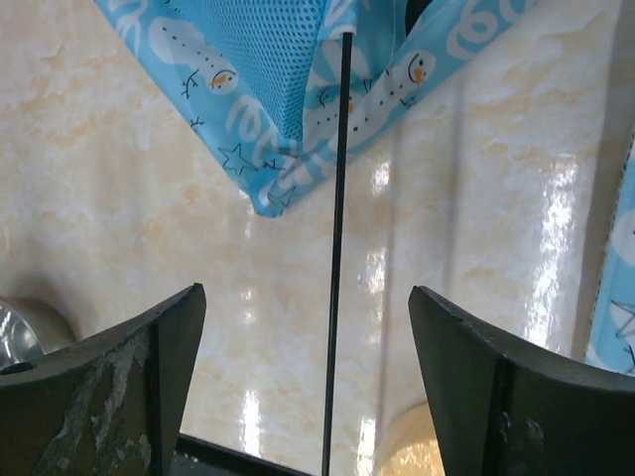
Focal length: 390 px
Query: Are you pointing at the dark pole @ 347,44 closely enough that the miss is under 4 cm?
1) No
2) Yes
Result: 1)
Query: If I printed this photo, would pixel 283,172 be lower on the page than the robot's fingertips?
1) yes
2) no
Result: 2)
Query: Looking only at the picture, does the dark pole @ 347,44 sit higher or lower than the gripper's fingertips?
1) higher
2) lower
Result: 1)
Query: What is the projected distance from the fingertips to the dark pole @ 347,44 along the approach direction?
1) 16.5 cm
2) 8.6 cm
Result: 2)
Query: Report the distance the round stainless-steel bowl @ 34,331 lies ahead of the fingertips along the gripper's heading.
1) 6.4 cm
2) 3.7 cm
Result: 1)
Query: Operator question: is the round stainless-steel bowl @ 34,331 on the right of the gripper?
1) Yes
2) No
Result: 2)
